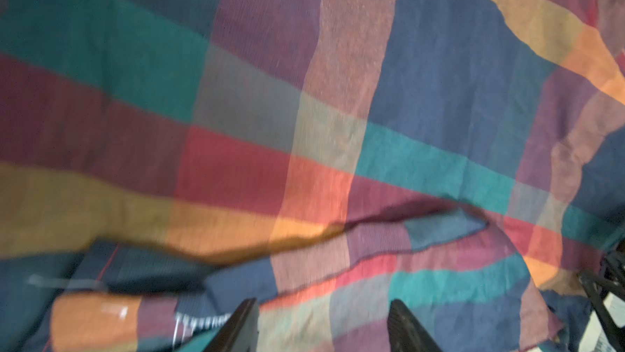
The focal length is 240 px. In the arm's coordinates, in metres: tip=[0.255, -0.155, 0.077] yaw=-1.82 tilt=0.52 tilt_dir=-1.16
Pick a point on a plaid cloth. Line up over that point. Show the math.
Plaid cloth: at (227, 117)
Where the gripper would land: (285, 257)
Gap right in the image ≈ -0.027 m
Gap up in the image ≈ 0.074 m
Image right, in the arm's axes = (cos(yaw), sin(yaw)) = (cos(-1.82), sin(-1.82)) = (-0.247, -0.969)
Image up, in the arm's axes = (-sin(yaw), cos(yaw)) = (0.969, -0.247)
Move = gap right × image right + gap up × image up = -0.027 × (-0.247, -0.969) + 0.074 × (0.969, -0.247) = (0.078, 0.008) m
New position = tip + move = (0.255, -0.155) + (0.078, 0.008) = (0.333, -0.147) m
Distance to move = √(0.078² + 0.008²) = 0.078 m
Lined up already (within 0.02 m)? 0.078 ≥ 0.02, so no
